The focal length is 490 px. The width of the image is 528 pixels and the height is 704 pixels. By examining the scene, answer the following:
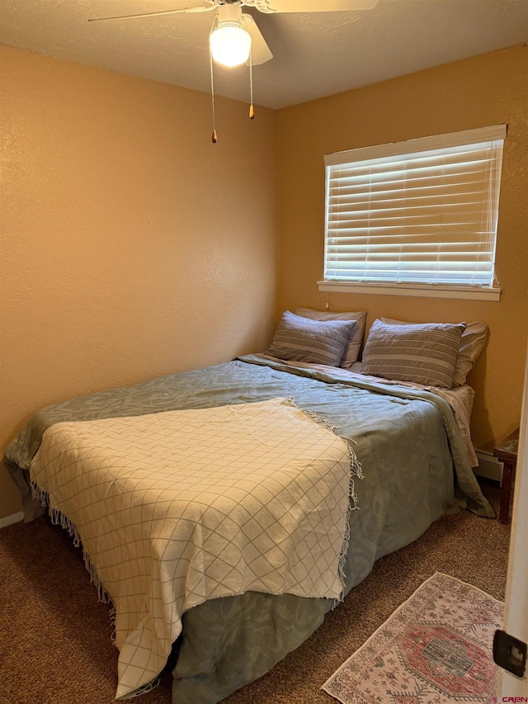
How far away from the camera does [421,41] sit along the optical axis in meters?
2.41

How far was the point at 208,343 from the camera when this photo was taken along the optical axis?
11.2 feet

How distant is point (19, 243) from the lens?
2.51 m

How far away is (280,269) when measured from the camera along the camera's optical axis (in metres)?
3.83

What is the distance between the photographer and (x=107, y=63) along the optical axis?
262 cm

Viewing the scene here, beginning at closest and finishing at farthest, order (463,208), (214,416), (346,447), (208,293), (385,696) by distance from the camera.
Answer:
(385,696)
(346,447)
(214,416)
(463,208)
(208,293)

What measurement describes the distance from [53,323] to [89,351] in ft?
0.86

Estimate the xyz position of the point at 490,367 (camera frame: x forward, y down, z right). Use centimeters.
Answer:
(281, 9, 131)

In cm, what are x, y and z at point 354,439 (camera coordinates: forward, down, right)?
(202, 36, 37)

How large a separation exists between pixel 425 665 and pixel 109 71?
10.4 feet

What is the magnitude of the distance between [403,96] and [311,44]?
0.80 m

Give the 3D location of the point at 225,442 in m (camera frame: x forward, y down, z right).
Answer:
(2.01, 0.37, -0.16)

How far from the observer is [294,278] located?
12.3 ft

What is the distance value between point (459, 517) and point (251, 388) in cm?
130

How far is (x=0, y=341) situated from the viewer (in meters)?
2.50

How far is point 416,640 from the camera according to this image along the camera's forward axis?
1.79m

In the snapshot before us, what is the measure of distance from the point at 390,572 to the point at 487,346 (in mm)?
1401

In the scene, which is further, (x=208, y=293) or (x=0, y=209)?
(x=208, y=293)

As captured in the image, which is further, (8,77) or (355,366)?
(355,366)

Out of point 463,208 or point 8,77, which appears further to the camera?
point 463,208

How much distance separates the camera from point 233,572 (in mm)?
1502

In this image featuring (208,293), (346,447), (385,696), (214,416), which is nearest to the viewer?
(385,696)

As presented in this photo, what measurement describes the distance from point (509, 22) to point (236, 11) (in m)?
1.38
